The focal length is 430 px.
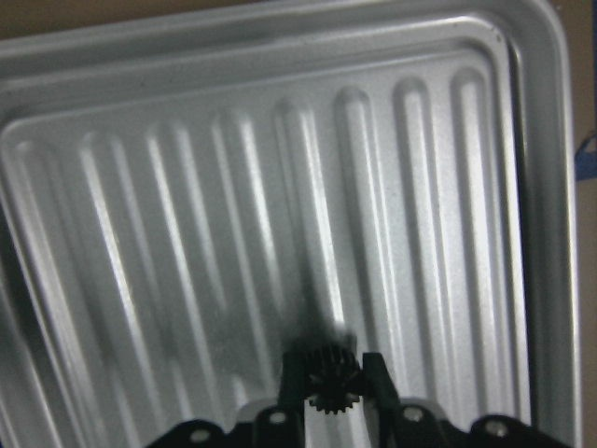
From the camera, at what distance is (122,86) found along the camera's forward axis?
0.437ft

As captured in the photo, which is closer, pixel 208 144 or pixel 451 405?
pixel 208 144

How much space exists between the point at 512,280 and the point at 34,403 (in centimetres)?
17.8

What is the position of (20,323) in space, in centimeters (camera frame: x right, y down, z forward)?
(-9.2, 3.3, 14.2)

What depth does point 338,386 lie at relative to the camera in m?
0.145

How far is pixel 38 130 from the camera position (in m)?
0.132

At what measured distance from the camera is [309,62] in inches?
5.50

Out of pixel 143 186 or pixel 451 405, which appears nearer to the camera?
pixel 143 186

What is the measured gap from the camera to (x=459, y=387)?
17.2 cm

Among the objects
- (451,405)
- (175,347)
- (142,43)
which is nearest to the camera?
(142,43)

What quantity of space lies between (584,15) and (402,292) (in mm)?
116

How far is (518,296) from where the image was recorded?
16.8 cm

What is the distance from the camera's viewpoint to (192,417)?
0.158 metres

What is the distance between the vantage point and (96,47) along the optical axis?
126mm

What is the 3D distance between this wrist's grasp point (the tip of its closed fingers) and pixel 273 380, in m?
0.022

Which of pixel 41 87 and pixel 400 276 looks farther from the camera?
pixel 400 276

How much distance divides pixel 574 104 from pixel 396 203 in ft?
0.242

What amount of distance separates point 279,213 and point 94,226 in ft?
0.197

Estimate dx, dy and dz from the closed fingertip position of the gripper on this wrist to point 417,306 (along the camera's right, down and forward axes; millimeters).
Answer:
(32, -27, 2)

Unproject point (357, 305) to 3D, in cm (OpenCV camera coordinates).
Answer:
(2.1, 3.0, 15.9)

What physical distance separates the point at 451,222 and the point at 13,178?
0.146m

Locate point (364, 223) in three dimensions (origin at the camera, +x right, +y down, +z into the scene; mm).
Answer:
(23, 0, 153)

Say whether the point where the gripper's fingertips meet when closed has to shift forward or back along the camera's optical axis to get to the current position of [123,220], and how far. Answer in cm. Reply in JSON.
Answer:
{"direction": "back", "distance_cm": 1.9}

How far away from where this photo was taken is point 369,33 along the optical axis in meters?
0.140

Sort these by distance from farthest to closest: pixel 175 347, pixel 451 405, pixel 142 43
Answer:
pixel 451 405
pixel 175 347
pixel 142 43

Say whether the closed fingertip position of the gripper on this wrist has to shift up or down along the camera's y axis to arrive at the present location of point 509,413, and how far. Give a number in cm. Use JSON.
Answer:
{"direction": "down", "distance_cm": 2.1}

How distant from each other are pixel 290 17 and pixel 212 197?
0.061 meters
